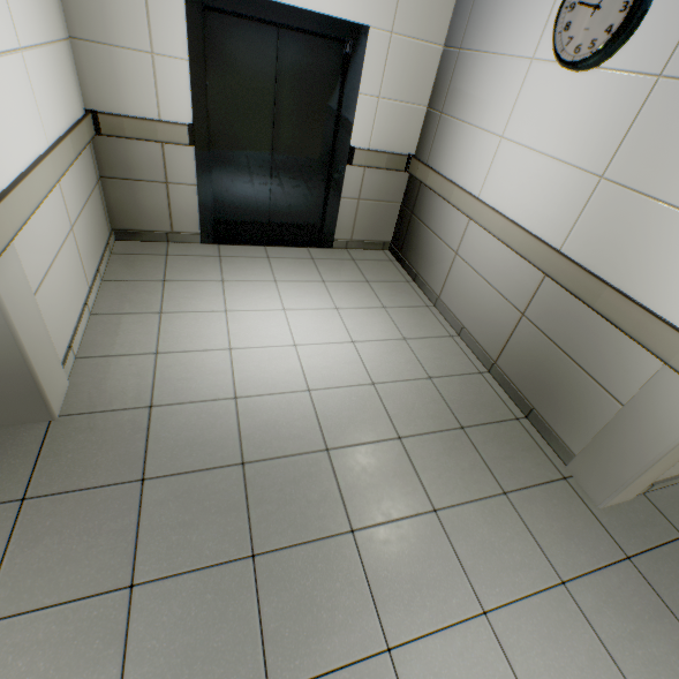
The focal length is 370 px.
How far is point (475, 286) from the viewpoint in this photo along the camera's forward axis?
3.26m

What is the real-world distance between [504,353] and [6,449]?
3.27m

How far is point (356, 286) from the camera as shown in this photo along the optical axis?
12.8 feet

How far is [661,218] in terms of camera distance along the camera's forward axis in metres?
1.88

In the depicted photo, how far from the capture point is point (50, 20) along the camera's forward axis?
2471 millimetres

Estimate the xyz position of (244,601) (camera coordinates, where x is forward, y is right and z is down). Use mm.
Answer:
(1603, -406, 1133)

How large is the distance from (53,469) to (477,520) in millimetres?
2271

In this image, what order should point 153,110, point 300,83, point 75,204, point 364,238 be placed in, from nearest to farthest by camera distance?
1. point 75,204
2. point 153,110
3. point 300,83
4. point 364,238

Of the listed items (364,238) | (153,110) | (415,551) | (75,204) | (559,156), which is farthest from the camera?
(364,238)

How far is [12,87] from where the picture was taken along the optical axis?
191 centimetres

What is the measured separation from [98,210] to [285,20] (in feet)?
7.43

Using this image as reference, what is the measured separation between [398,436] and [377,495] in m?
0.46

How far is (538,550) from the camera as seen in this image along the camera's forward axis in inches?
78.0

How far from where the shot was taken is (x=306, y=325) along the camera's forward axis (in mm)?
3225

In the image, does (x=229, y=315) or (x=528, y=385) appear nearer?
(x=528, y=385)

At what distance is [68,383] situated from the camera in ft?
7.65

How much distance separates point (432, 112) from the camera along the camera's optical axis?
3738 mm

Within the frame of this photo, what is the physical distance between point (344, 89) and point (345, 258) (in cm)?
166

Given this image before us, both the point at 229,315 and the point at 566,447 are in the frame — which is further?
the point at 229,315

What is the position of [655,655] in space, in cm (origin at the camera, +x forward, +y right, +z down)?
(168, 148, 148)

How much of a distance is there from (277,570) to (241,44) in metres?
3.93

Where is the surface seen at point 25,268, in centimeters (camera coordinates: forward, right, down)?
(194, -161, -37)

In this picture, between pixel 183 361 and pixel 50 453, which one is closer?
pixel 50 453
